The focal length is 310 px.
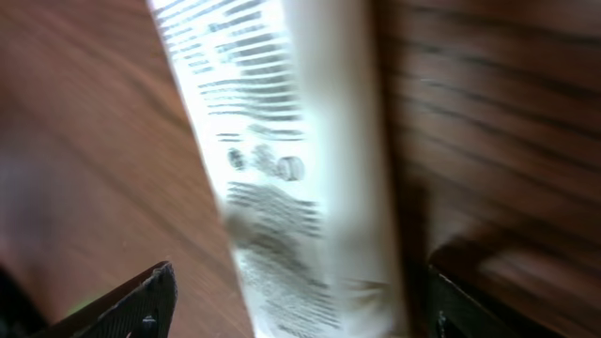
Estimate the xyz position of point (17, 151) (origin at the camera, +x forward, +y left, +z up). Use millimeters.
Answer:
(249, 232, 13)

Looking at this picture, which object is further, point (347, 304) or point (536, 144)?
point (347, 304)

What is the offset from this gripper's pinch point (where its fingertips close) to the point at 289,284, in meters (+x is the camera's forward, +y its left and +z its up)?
(0.007, 0.003, -0.005)

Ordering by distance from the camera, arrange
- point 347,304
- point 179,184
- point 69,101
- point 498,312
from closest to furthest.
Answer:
point 498,312
point 347,304
point 179,184
point 69,101

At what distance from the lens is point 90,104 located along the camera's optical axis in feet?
0.553

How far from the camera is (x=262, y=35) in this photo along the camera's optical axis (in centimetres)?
7.6

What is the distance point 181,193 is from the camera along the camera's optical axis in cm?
15.0

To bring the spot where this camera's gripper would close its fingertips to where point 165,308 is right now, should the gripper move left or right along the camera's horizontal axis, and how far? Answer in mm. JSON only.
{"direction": "left", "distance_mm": 38}

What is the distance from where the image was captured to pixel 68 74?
0.561 ft

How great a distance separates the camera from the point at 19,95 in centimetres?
21.4

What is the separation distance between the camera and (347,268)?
0.088 metres

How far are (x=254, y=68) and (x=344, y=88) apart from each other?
2.5 centimetres

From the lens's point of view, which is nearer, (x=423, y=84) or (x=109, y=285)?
(x=423, y=84)

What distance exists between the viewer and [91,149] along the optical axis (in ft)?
0.602

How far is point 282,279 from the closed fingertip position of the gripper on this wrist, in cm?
1.1

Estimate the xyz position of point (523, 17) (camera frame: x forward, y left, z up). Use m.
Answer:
(0.066, -0.049, 0.033)

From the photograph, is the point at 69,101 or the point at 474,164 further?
the point at 69,101

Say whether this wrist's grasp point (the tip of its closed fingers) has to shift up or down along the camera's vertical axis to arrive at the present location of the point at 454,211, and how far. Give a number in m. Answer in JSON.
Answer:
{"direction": "up", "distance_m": 0.022}

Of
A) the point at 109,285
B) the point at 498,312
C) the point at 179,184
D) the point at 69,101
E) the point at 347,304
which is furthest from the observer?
the point at 109,285

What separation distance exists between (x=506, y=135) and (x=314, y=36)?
0.053m

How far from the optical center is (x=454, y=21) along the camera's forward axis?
7.3cm

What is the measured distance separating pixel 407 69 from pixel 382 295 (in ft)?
0.216

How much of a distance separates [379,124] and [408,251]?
0.042 m

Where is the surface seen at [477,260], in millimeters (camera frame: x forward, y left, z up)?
(87, -52, -27)

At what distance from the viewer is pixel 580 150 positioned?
6.8 centimetres

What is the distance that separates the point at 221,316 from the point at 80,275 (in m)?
0.176
